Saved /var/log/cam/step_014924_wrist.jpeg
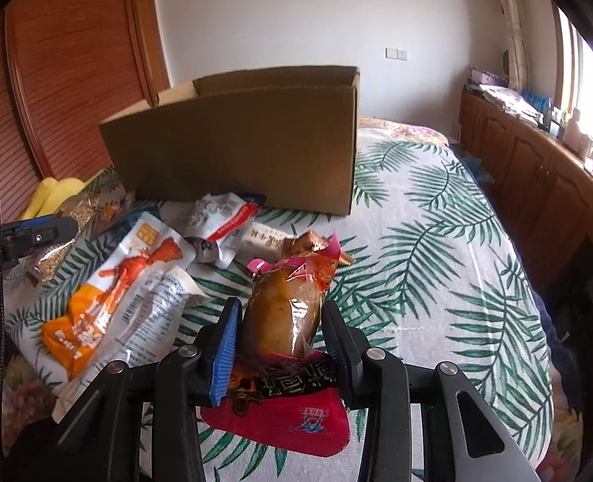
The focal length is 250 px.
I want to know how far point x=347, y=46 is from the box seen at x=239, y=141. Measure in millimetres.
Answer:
1869 millimetres
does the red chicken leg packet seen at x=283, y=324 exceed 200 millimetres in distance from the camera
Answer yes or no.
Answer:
no
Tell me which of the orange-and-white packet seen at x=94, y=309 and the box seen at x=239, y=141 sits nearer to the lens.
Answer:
the orange-and-white packet
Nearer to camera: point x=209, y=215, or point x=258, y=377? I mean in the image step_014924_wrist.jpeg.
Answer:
point x=258, y=377
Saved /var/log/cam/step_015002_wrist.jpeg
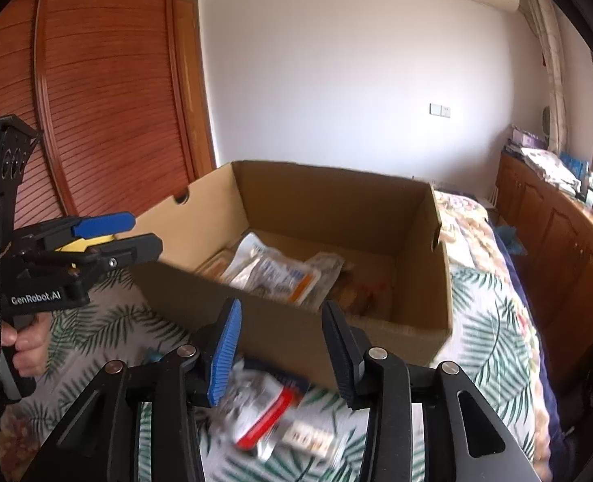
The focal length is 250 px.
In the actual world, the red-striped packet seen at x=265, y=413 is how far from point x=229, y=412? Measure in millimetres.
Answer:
28 millimetres
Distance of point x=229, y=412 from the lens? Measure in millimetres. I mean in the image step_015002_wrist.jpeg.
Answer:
158 millimetres
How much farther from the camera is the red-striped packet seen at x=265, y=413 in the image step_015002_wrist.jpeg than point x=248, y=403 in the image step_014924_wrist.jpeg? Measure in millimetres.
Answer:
83 millimetres
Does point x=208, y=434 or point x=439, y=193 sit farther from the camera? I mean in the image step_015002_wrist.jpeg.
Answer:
point x=439, y=193
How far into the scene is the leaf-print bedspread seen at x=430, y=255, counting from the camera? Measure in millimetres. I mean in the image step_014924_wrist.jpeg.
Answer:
193 millimetres
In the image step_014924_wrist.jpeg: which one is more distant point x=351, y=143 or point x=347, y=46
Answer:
point x=347, y=46
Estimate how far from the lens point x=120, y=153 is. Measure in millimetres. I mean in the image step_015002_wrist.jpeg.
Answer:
751 millimetres
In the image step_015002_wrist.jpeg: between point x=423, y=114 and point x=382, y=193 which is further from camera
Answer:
point x=423, y=114
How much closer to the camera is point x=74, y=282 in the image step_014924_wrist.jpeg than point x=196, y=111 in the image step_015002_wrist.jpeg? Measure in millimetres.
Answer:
1585 millimetres
